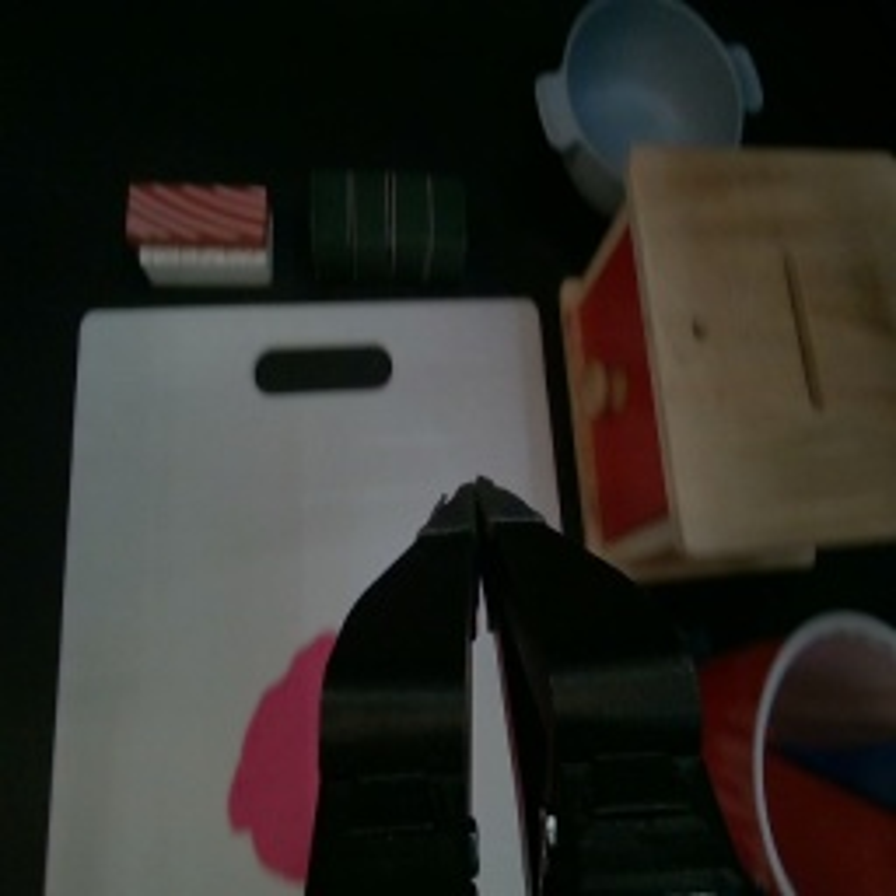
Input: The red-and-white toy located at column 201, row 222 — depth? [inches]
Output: roughly 13.1in
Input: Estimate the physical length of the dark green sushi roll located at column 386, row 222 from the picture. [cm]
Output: roughly 10.1cm
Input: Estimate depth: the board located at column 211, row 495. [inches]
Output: roughly 12.7in
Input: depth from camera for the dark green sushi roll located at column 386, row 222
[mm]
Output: roughly 350mm
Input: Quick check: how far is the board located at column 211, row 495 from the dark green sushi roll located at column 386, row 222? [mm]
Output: roughly 166mm
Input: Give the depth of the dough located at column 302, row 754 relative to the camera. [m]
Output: roughly 0.298m
